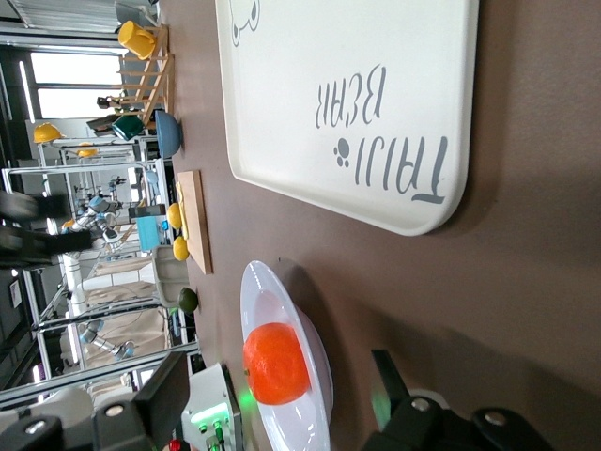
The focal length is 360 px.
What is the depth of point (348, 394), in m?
0.29
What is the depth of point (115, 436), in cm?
9.5
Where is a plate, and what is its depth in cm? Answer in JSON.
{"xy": [256, 287], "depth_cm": 38.7}
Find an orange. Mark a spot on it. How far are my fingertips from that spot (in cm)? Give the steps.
Where the fingertips would meet: at (278, 359), depth ≈ 16.4 cm
Orange: at (275, 364), depth ≈ 31.7 cm
Forward = object depth - fingertip depth = 31.7 - 16.4 = 15.3 cm
Right of the fingertips ≈ -1.3 cm
Down from the fingertips ≈ 6.0 cm
Total distance = √(forward² + right² + down²) = √(15.3² + (-1.3)² + 6.0²) = 16.5 cm
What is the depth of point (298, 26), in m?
0.28
